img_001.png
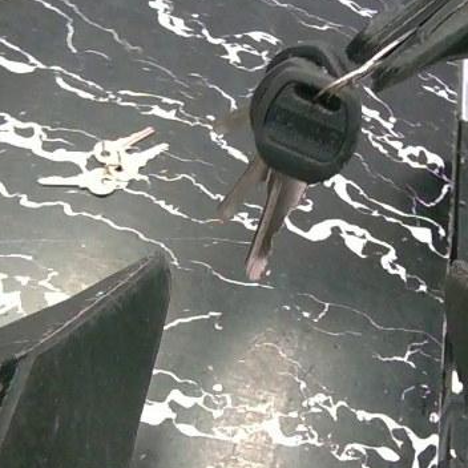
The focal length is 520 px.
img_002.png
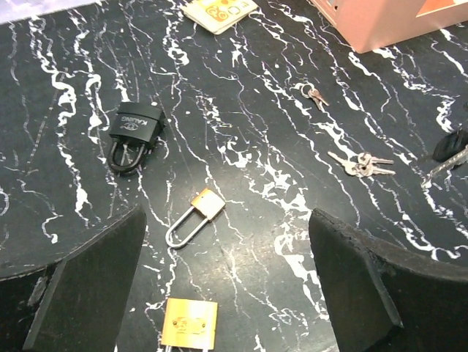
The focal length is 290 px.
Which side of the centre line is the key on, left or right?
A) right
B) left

A

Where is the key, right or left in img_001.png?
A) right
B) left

B

